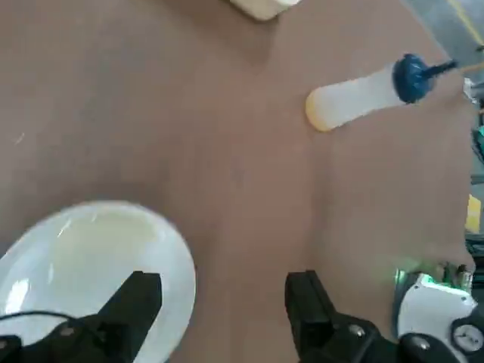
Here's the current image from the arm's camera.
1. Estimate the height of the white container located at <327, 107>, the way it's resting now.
Approx. 127 millimeters
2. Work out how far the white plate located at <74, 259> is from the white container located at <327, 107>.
Approx. 390 millimeters
